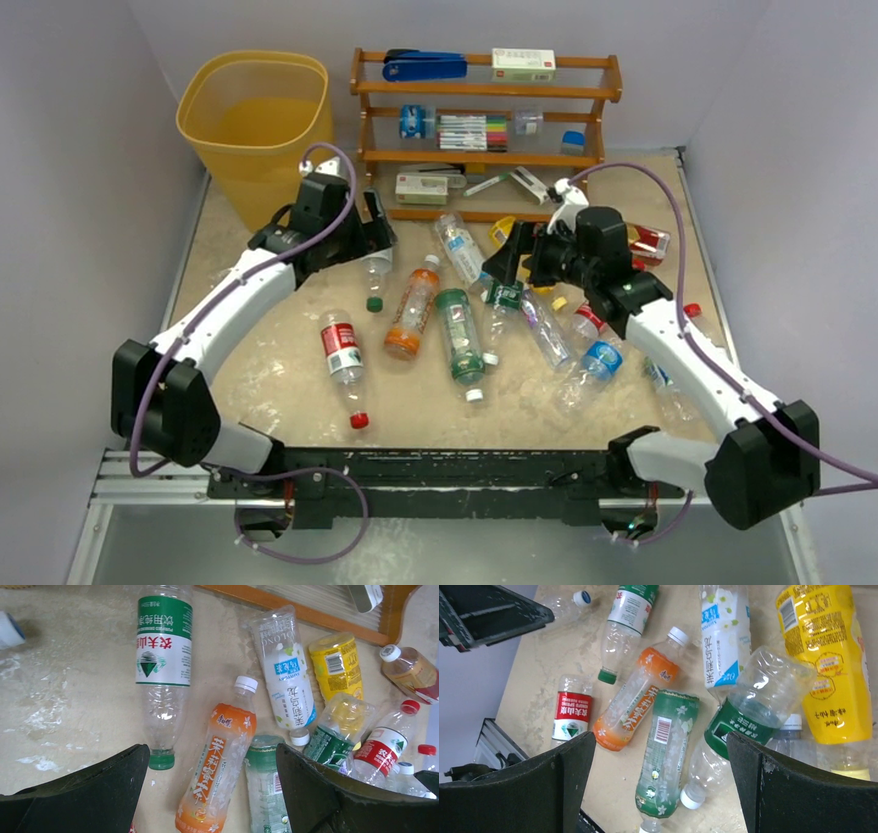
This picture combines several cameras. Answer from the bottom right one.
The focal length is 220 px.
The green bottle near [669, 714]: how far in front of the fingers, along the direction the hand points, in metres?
0.101 m or so.
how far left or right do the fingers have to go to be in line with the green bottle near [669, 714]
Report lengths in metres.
0.011 m right, roughly.
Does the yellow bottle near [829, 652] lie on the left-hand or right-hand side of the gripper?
Right, no doubt.
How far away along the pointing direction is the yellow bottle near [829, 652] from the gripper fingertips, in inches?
3.8 in along the approach axis.
